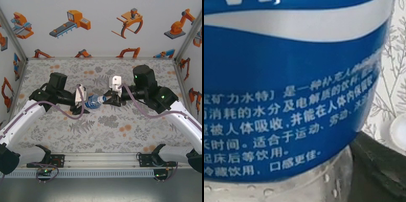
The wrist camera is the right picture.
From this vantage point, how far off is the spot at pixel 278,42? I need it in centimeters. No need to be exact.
The spot at pixel 278,42 lies at roughly 6 cm from the camera.
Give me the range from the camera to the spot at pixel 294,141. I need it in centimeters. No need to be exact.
The spot at pixel 294,141 lies at roughly 8 cm from the camera.
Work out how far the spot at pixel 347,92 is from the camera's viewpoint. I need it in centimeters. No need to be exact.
Relative to the camera, the spot at pixel 347,92 sits at a depth of 8 cm.
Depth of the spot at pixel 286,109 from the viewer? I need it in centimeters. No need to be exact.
From the viewpoint of this photo, the spot at pixel 286,109 is 7 cm away.
